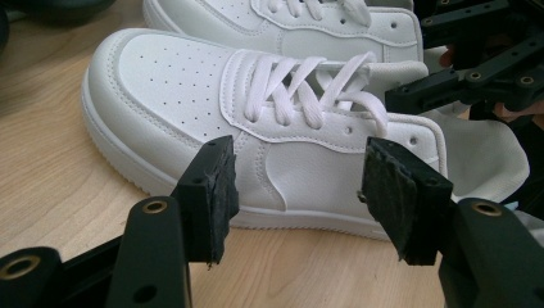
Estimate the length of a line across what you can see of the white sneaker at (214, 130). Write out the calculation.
True size ≈ 18.2 cm
Endpoints: (85, 116), (444, 155)
Size in pixels = √((444 - 85)² + (155 - 116)²) = 361 px
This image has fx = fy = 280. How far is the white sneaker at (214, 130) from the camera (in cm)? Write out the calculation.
Distance from the camera = focal length · true size / size in pixels = 280 · 18.2 / 361 = 14.1 cm
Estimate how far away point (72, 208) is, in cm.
15.1
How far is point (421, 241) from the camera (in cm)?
7.3
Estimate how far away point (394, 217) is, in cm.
8.0
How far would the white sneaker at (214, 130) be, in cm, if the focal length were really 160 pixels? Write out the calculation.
Distance from the camera = focal length · true size / size in pixels = 160 · 18.2 / 361 = 8.1 cm
